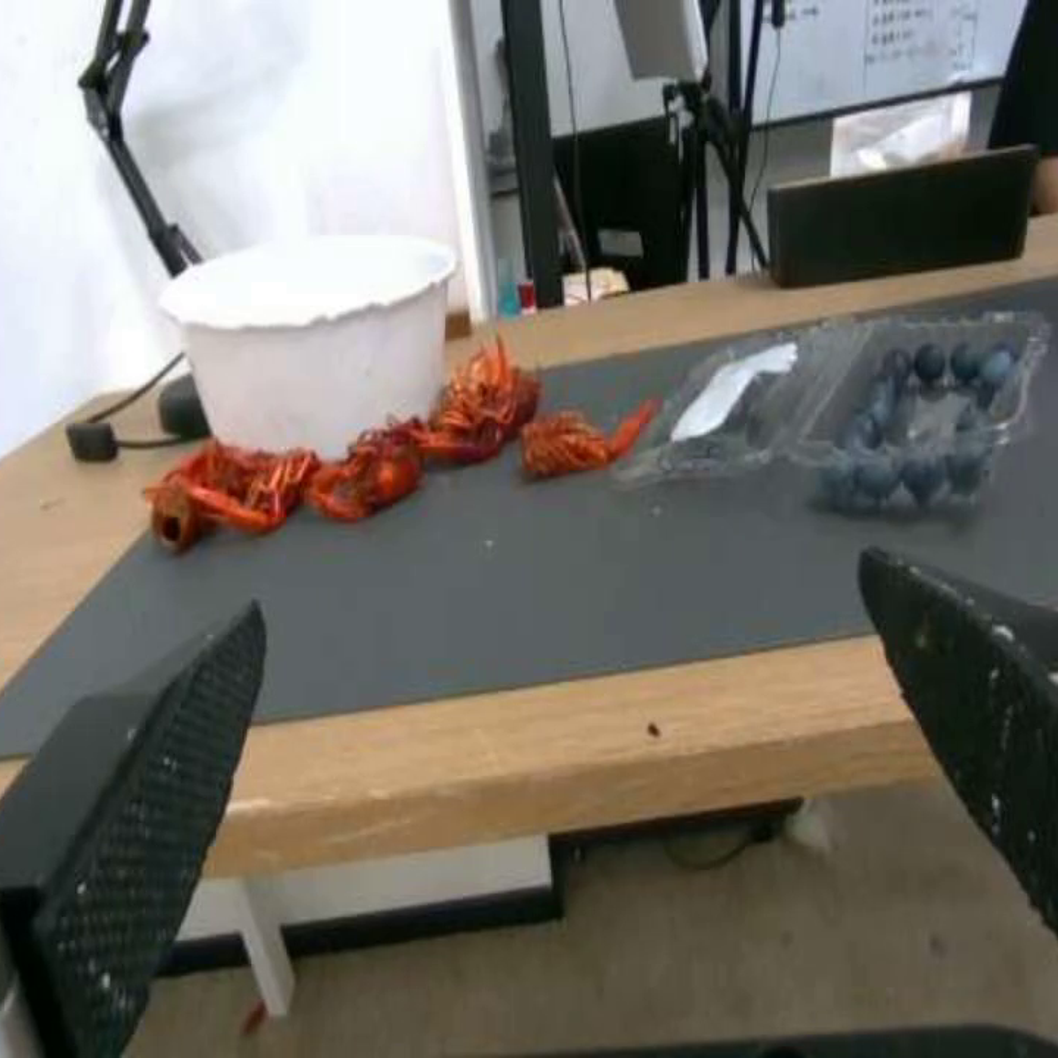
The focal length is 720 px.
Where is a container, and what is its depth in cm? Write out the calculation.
Position in the image: (315, 335)
Edges: (184, 347), (443, 347)
Size in the image = 443 - 184 = 259 px
Actual size ≈ 18.3 cm
Depth = focal length * actual size / size in the image = 720 * 18.3 / 259 = 50.9 cm
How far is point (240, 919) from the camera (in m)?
1.027
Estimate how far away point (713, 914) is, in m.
1.132
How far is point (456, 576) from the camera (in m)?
0.371
